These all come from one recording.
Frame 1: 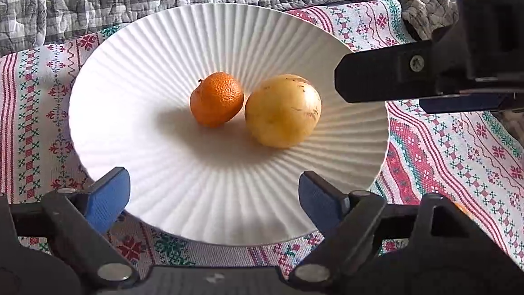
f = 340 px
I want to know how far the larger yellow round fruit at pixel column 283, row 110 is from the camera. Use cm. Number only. 19.9
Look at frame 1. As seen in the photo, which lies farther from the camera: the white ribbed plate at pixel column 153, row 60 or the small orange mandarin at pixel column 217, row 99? white ribbed plate
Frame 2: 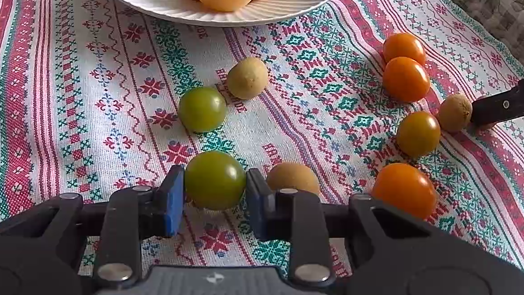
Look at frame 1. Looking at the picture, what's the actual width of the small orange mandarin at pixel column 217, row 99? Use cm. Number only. 3.8
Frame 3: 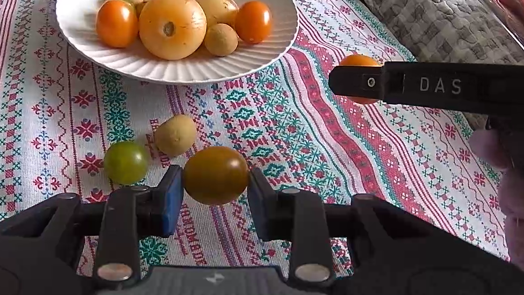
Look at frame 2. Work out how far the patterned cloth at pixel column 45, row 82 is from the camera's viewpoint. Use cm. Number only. 21.6
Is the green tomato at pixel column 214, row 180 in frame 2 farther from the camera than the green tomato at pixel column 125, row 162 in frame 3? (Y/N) N
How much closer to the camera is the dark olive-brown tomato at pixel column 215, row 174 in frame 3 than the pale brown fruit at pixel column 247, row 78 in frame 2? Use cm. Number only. 6.2
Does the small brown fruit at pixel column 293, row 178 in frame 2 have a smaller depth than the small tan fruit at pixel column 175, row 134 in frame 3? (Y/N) Y
